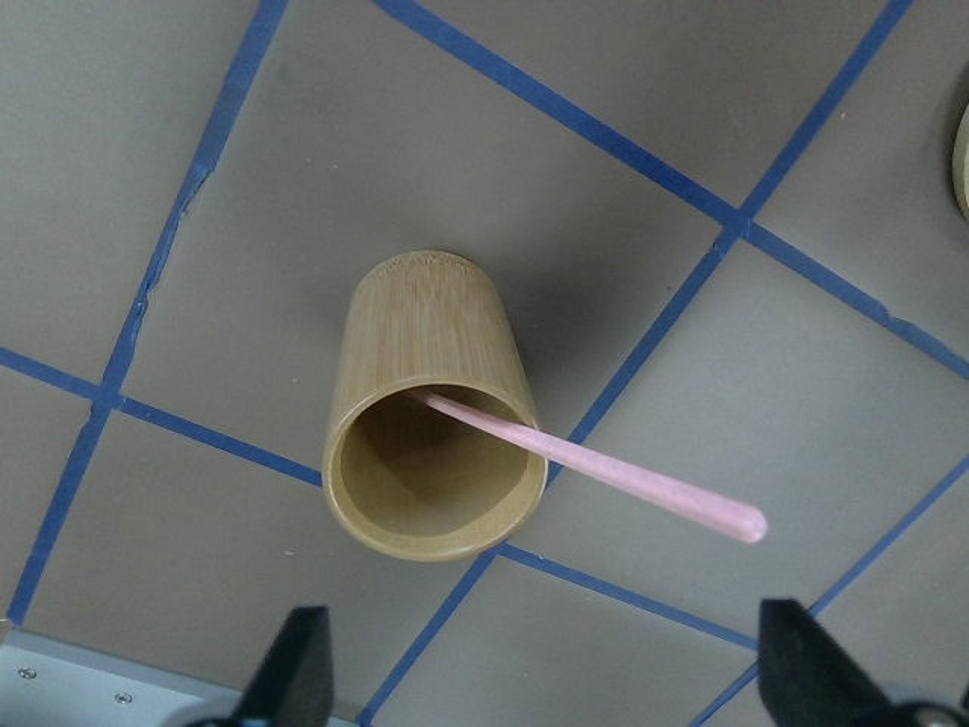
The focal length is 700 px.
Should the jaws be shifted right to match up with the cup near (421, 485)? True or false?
False
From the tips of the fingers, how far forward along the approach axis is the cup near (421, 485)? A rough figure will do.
14cm forward.
